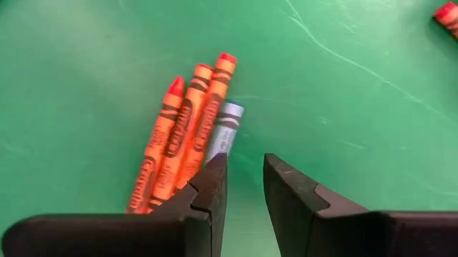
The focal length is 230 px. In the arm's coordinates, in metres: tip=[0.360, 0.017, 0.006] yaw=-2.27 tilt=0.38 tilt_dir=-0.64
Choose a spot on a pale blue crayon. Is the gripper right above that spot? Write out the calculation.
Pale blue crayon: pixel (223, 128)
Where the gripper would land: (248, 162)
Error right in the picture ≈ -0.013 m
Error up in the picture ≈ 0.017 m
Picture right, in the arm's axes = (cos(yaw), sin(yaw)) = (cos(-2.27), sin(-2.27)) = (-0.644, -0.765)
Picture up, in the arm's axes = (-sin(yaw), cos(yaw)) = (0.765, -0.644)
Move = error right × picture right + error up × picture up = -0.013 × (-0.644, -0.765) + 0.017 × (0.765, -0.644) = (0.021, -0.001) m
Goal = tip + move = (0.360, 0.017) + (0.021, -0.001) = (0.381, 0.016) m
Distance to move = √(0.021² + (-0.001)²) = 0.021 m
Lined up (within 0.02 m)? 0.021 ≥ 0.02, so no
